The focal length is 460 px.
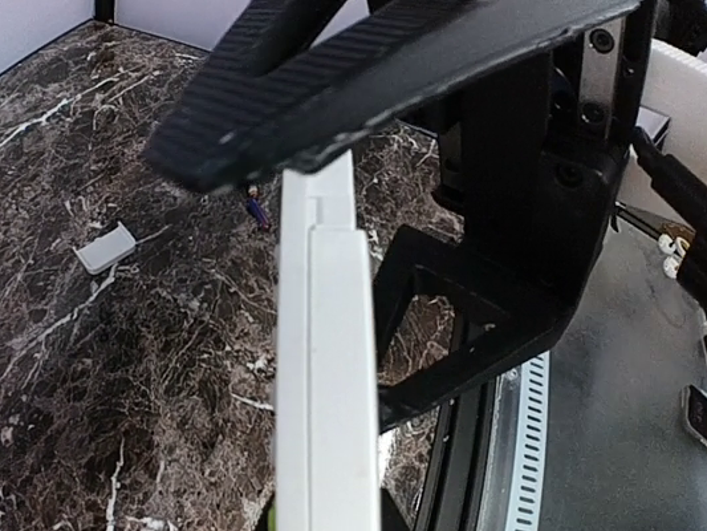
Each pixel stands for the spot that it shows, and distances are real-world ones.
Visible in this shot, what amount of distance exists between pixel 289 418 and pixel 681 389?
696 mm

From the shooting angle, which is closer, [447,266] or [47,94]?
[447,266]

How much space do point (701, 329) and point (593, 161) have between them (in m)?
0.794

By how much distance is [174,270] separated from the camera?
1.327ft

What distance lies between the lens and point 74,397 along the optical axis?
30.4cm

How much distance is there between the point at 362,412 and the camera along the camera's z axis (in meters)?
0.065

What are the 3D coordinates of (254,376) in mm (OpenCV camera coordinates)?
(-83, 93, 369)

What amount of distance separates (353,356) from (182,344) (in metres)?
0.334

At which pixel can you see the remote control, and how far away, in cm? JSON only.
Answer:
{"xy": [326, 385], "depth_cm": 6.6}

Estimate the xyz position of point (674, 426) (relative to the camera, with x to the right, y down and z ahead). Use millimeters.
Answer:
(439, 215, 486)

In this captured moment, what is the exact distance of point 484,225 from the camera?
0.137 meters

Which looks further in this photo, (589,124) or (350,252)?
(589,124)

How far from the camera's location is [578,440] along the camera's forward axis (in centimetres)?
42.9

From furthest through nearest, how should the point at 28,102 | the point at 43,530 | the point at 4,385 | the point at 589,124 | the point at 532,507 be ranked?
1. the point at 28,102
2. the point at 532,507
3. the point at 4,385
4. the point at 43,530
5. the point at 589,124

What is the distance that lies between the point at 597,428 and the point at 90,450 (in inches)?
19.89

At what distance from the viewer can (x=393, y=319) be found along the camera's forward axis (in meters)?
0.145

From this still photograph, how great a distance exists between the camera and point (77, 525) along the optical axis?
24.8cm

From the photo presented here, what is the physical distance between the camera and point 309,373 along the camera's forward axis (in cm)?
6.7
